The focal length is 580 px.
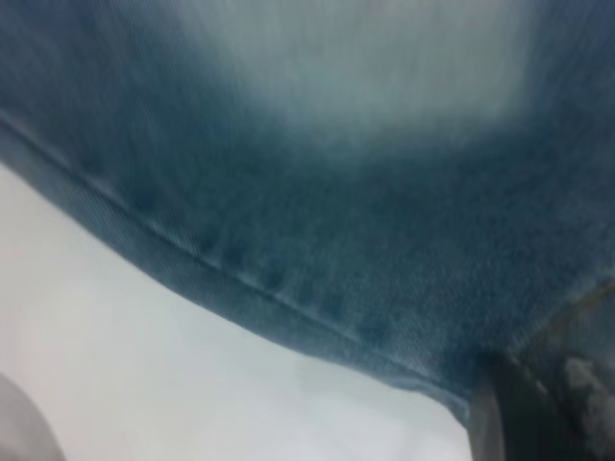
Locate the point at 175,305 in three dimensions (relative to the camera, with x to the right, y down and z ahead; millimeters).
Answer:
(-50, 27, 229)

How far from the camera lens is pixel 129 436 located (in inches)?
9.50

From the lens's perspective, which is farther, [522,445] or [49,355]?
[49,355]

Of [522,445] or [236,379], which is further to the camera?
[236,379]

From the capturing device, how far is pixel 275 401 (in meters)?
0.231

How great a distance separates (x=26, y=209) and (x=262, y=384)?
11.4 centimetres

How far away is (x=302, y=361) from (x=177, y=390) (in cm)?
5.2

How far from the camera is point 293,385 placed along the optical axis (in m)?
0.229

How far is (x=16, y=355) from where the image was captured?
0.790ft

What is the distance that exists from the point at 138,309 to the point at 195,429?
0.054 meters

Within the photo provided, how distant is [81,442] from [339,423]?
0.108 m

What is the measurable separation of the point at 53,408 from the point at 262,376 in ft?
0.294

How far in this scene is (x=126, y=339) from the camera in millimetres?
234

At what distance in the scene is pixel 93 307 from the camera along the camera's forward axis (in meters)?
0.233

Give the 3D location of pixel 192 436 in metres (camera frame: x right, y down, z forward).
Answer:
(-0.044, 0.081, 0.238)

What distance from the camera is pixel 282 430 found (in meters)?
0.233

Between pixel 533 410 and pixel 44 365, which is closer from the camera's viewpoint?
pixel 533 410

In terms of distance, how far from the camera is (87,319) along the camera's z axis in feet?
0.767

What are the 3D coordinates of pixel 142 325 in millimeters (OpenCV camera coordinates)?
(-63, 35, 232)

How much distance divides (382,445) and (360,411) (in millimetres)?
16

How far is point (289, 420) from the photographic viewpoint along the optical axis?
232 millimetres
